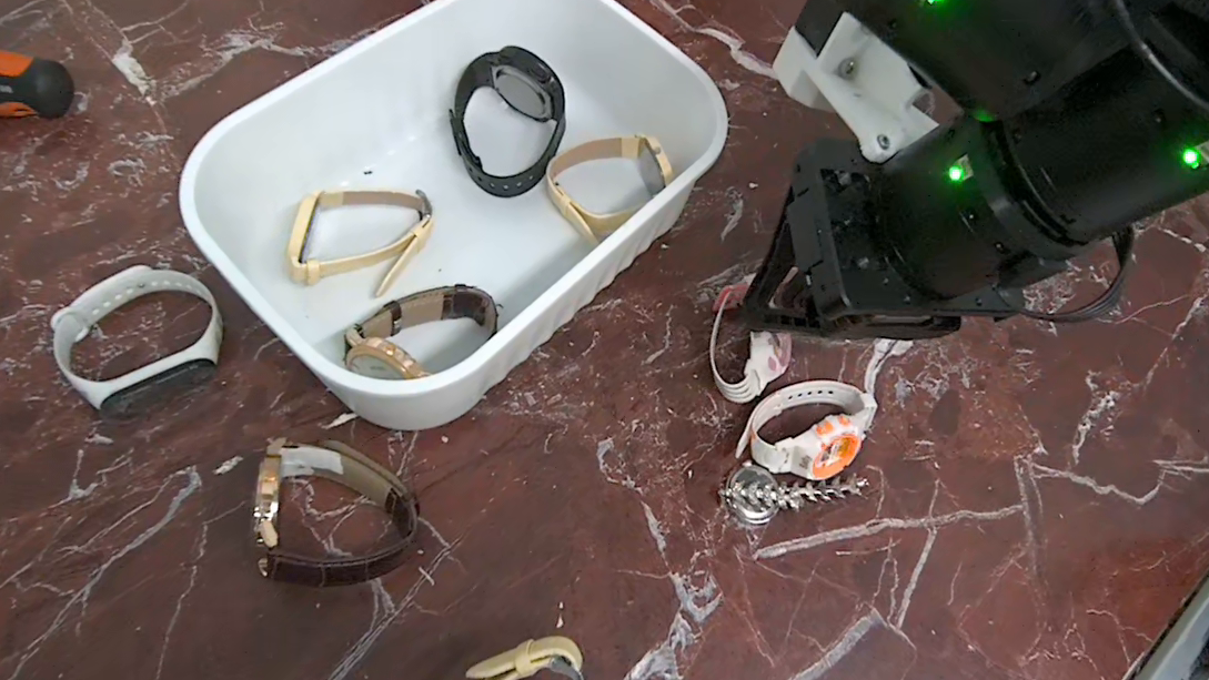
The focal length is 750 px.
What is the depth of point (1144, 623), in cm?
35.5
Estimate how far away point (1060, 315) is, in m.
0.425
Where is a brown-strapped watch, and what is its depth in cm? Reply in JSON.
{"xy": [335, 460], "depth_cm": 31.8}
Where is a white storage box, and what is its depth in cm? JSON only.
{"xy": [358, 123], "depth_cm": 39.2}
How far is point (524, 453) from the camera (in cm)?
35.0
